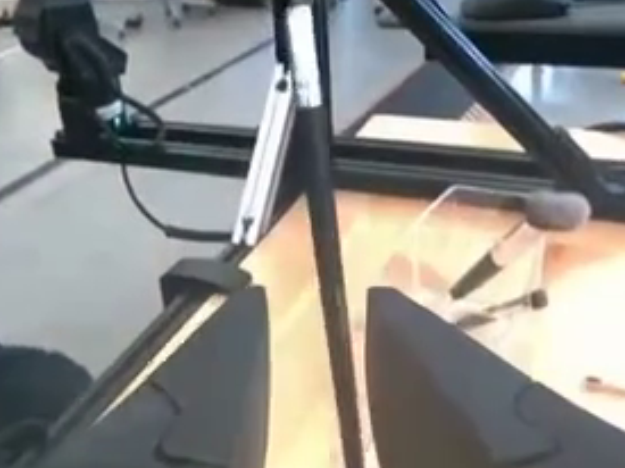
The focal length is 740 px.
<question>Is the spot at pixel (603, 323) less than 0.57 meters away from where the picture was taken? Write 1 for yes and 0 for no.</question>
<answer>1</answer>
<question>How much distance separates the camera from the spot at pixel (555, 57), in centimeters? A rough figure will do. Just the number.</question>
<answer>86</answer>
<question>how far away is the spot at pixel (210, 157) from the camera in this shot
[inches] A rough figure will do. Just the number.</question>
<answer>26</answer>
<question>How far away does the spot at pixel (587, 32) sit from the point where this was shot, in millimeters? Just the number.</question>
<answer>838</answer>
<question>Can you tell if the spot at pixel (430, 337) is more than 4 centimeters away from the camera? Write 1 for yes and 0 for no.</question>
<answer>1</answer>
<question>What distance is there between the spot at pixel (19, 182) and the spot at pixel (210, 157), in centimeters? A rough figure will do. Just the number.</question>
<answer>225</answer>
